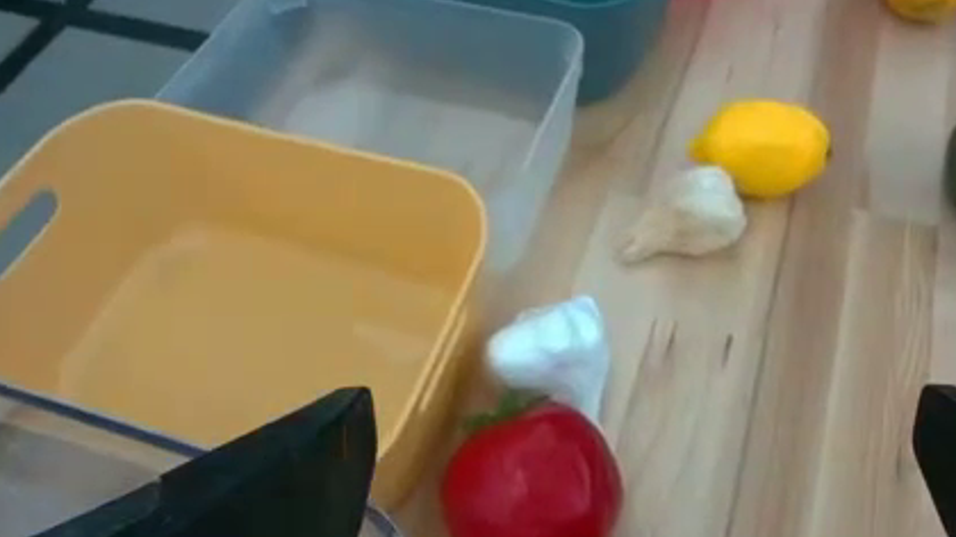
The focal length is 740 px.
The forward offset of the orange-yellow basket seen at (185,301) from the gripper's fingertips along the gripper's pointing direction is 0.242m.
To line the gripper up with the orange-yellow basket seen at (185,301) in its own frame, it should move 0.205m left and 0.070m down.
